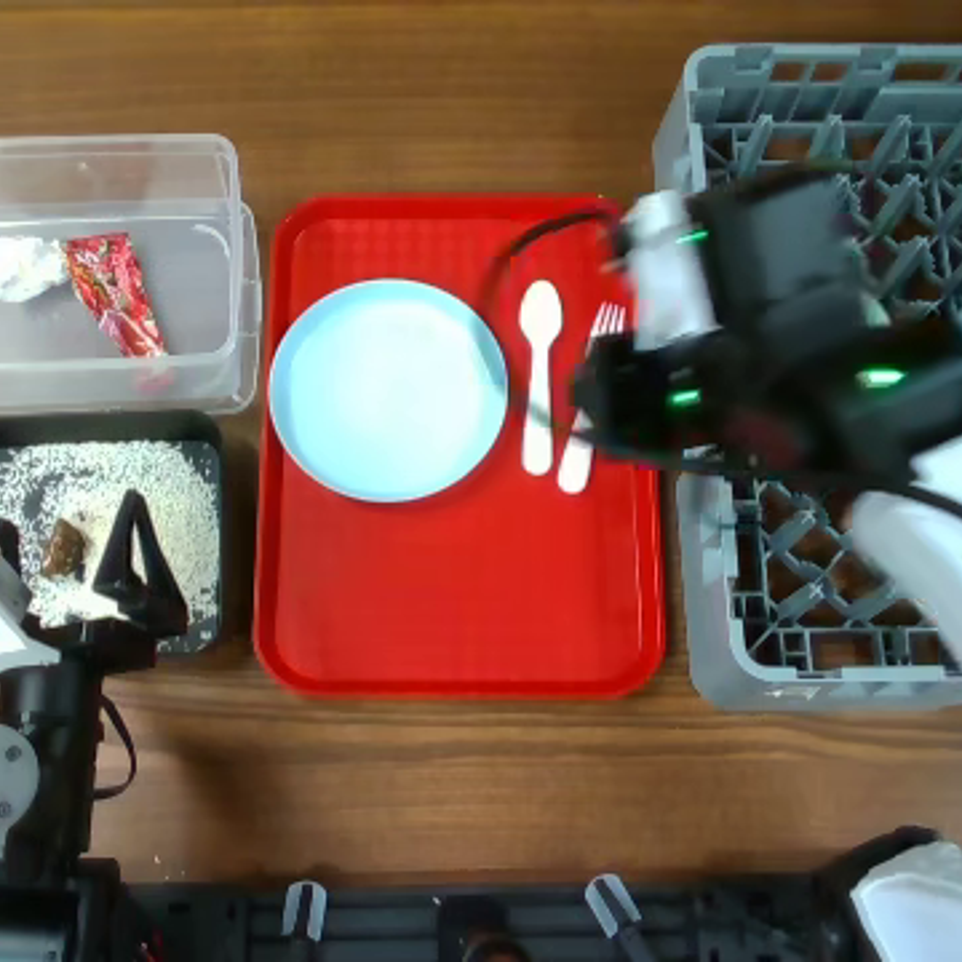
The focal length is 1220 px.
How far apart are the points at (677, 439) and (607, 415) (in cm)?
3.8
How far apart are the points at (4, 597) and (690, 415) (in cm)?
44.0
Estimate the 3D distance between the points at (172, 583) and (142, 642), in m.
0.039
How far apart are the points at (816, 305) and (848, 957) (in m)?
0.402
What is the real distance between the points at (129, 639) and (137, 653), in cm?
1.2
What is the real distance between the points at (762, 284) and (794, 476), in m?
0.087
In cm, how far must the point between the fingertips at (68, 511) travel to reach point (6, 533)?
4.7
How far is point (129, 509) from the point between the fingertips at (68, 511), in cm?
5.6
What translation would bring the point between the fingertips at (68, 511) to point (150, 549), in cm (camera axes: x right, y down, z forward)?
5.6, 2.2, -2.2
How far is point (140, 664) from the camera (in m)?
0.714
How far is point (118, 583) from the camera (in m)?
0.676
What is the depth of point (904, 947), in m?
0.640
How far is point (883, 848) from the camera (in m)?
0.707
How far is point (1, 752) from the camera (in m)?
0.595
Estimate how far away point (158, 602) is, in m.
0.699
